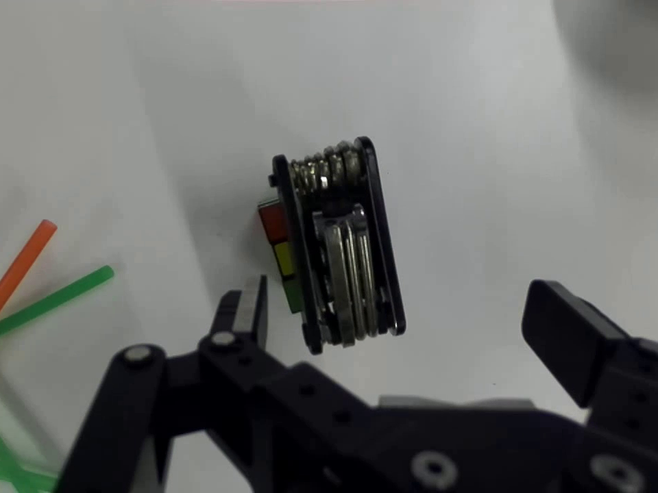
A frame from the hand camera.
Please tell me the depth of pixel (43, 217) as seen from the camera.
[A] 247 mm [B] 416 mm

A

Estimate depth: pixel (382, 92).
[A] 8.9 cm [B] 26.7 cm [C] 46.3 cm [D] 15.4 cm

B

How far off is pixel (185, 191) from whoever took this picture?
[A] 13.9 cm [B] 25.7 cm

B

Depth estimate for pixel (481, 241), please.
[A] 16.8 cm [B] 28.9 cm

B

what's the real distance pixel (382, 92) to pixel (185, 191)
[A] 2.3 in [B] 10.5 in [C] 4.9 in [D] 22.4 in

C

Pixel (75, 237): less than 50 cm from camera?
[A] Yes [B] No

A

